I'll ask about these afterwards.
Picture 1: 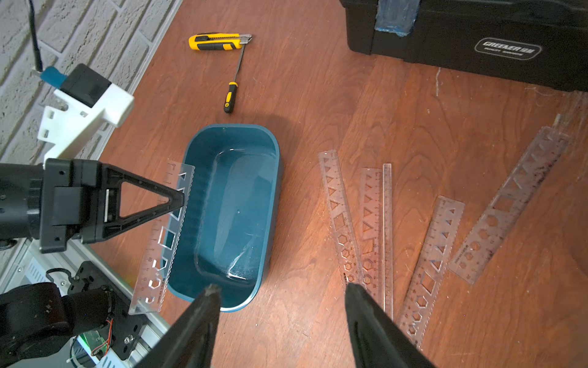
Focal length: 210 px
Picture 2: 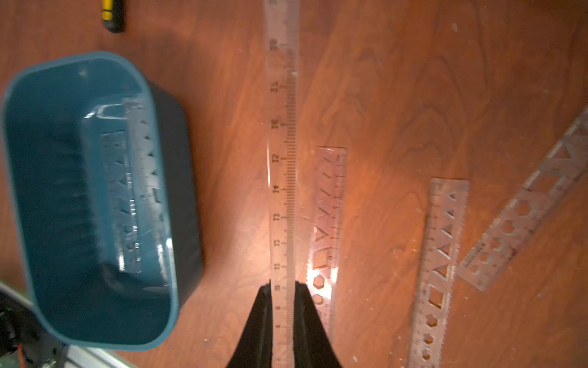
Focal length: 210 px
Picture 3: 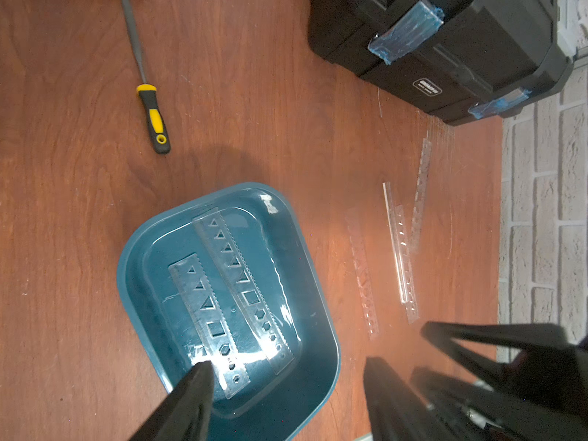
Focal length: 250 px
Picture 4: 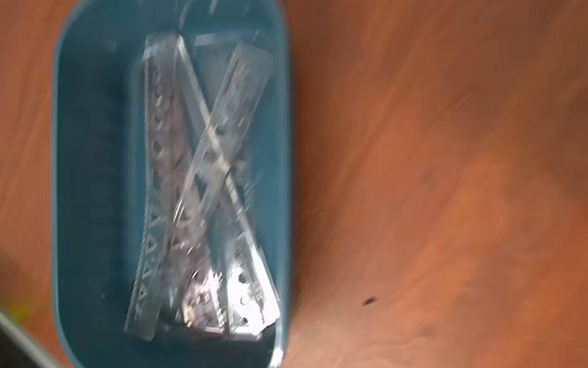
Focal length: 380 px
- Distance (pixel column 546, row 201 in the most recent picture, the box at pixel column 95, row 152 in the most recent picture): 30.5 cm
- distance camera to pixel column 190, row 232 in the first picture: 35.6 cm
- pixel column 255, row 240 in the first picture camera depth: 33.3 cm
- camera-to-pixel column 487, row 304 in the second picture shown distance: 19.8 cm
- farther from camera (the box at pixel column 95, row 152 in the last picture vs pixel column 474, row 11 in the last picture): the box at pixel column 95, row 152 in the last picture
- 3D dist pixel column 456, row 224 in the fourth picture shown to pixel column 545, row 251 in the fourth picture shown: 5.2 cm
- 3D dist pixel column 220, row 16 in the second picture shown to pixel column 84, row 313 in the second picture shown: 32.6 cm
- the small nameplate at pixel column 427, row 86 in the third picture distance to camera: 40.0 cm
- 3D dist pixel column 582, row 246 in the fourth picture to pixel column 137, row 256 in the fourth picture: 30.1 cm
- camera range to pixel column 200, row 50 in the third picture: 27.8 cm
